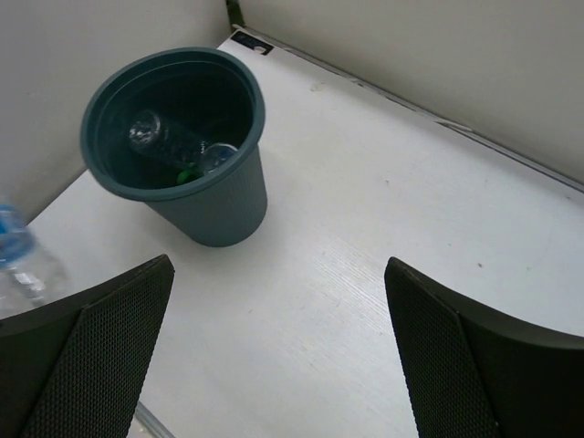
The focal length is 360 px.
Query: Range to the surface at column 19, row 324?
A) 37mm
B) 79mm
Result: B
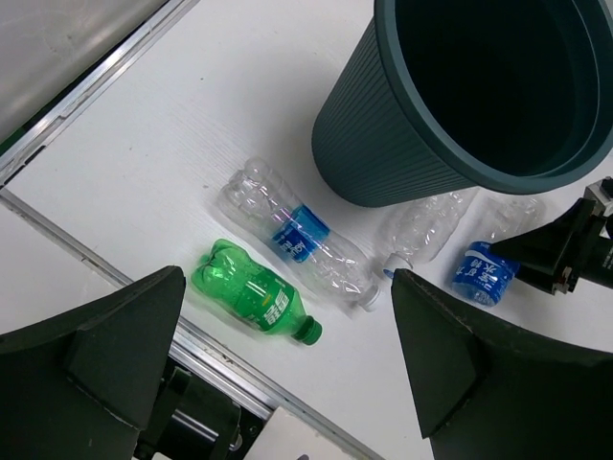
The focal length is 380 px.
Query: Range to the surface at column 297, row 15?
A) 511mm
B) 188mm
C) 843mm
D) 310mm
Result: A
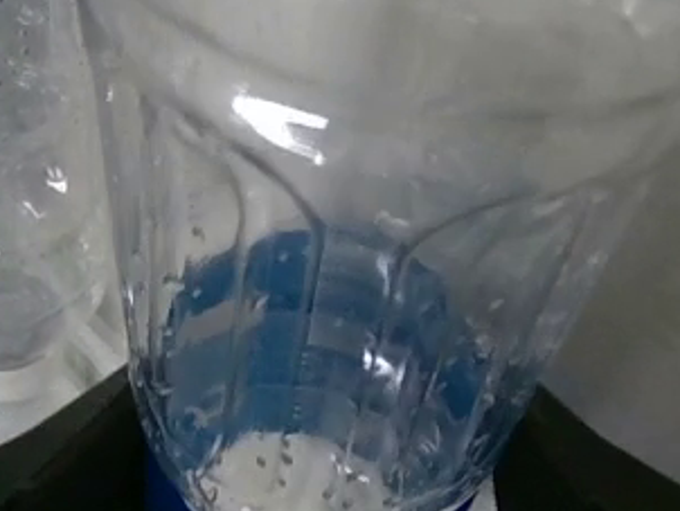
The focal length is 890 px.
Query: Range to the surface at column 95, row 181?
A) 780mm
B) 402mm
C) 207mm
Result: C
